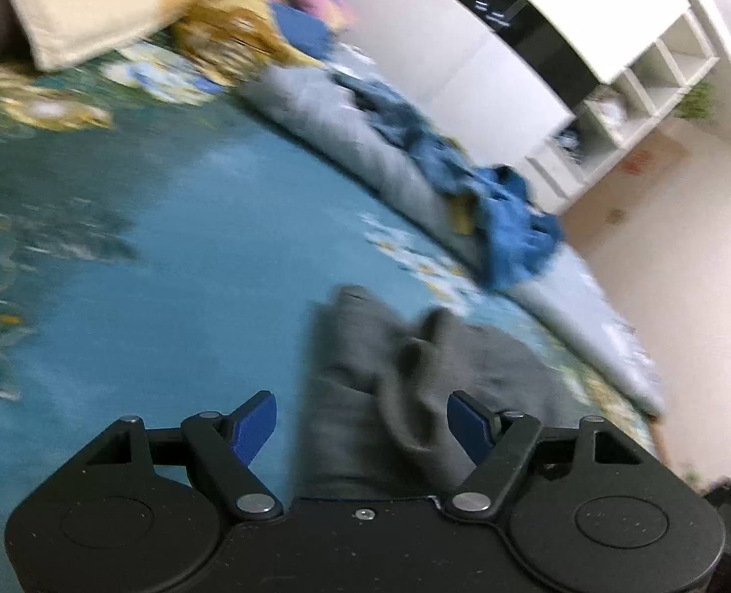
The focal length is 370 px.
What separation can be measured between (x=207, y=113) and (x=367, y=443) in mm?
408

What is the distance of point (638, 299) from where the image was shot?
7.416ft

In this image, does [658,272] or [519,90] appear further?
[658,272]

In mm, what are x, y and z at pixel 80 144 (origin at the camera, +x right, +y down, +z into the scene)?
(-249, -135, 229)

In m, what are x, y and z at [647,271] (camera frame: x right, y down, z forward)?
(2.215, -0.217, 2.273)

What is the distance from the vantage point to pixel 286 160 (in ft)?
1.373

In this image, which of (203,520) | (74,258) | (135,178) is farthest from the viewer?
(135,178)

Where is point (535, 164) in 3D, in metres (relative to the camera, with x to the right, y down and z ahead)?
(0.961, -0.754, 1.836)

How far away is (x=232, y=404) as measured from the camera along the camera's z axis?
0.196 metres

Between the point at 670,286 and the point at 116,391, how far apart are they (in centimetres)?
302.5

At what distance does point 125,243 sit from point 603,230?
11.691 ft

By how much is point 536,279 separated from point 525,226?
0.346 ft

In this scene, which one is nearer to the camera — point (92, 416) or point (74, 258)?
point (92, 416)

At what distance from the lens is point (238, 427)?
9.9 cm

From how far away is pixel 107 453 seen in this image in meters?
0.071

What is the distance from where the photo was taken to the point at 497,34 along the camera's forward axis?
53.64 inches

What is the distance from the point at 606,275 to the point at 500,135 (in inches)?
69.18

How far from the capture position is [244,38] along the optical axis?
0.456 meters

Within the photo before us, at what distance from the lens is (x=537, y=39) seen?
133.8cm

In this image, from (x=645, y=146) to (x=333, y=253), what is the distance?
3.870 metres

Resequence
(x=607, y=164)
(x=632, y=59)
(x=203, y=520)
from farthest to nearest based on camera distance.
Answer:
(x=607, y=164) → (x=632, y=59) → (x=203, y=520)

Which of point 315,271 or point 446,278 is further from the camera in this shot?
point 446,278

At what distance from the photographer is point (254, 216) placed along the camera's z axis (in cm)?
31.6
